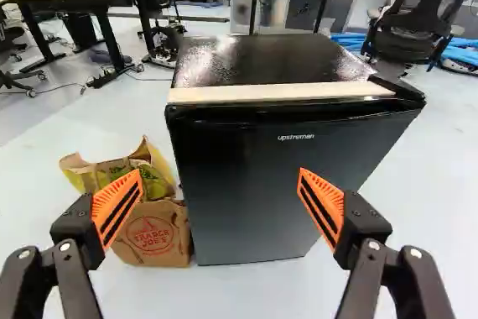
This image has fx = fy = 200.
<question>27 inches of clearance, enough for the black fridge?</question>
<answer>Yes</answer>
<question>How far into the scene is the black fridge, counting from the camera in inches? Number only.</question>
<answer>13.2</answer>
